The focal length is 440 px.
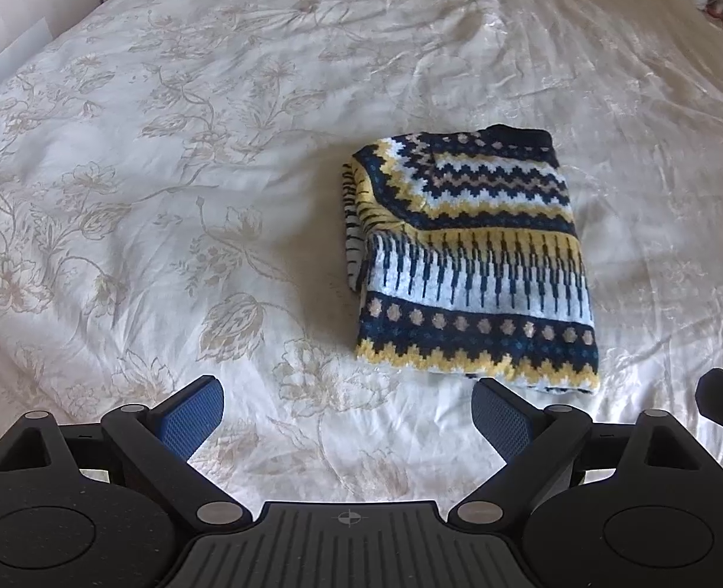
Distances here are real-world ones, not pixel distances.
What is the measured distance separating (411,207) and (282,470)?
0.796ft

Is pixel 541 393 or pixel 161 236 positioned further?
pixel 161 236

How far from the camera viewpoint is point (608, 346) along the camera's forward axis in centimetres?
34.1

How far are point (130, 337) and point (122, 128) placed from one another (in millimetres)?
284

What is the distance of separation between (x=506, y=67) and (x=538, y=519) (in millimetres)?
647

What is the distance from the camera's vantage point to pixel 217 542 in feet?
0.177

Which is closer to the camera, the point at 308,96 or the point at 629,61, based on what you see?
the point at 308,96

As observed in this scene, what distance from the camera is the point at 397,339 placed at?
12.05 inches

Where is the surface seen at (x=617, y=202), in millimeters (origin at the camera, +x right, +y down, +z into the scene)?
(291, -102, 430)

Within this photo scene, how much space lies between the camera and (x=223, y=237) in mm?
378

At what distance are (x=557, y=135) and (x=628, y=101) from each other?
0.652ft

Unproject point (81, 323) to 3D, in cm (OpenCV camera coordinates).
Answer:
(-24.5, 2.8, 32.9)

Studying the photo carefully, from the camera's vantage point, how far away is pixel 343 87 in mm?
511

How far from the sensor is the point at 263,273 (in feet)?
1.168

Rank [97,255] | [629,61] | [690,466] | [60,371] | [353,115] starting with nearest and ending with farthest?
[690,466], [60,371], [97,255], [353,115], [629,61]

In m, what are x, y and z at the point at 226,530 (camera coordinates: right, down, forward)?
(-0.020, 0.037, 0.058)

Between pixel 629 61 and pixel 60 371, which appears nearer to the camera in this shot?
pixel 60 371

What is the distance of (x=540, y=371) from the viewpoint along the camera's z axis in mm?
307

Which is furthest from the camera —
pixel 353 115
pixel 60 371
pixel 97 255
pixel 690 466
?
pixel 353 115

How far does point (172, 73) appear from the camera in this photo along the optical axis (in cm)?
51.6

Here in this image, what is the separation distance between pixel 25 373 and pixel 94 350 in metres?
0.076

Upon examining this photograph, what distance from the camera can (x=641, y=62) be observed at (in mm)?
627

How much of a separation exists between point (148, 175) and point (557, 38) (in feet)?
2.353
